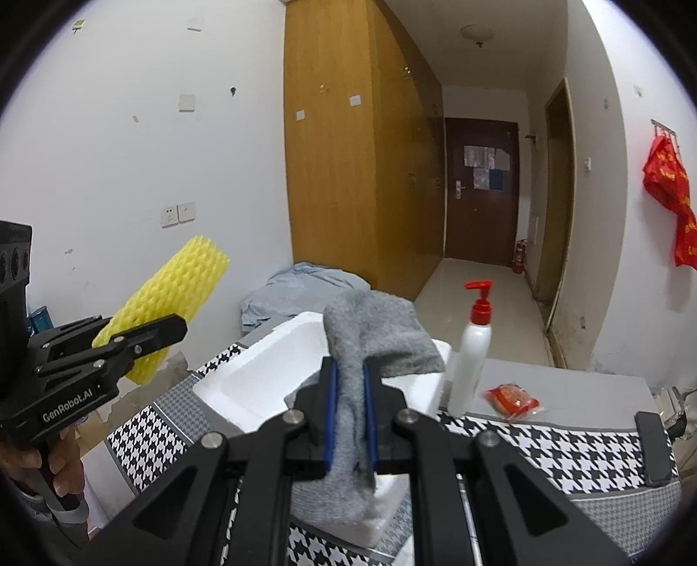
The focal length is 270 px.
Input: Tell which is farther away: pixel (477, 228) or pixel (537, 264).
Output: The more distant is pixel (477, 228).
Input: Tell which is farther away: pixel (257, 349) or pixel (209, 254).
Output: The more distant is pixel (257, 349).
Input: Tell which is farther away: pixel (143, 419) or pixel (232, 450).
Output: The more distant is pixel (143, 419).
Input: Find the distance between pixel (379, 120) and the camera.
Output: 120.1 centimetres, roughly.
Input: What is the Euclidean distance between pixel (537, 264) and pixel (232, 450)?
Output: I get 308.0 centimetres.
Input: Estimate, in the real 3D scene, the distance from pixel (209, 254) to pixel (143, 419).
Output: About 38.9 centimetres, straight-line.
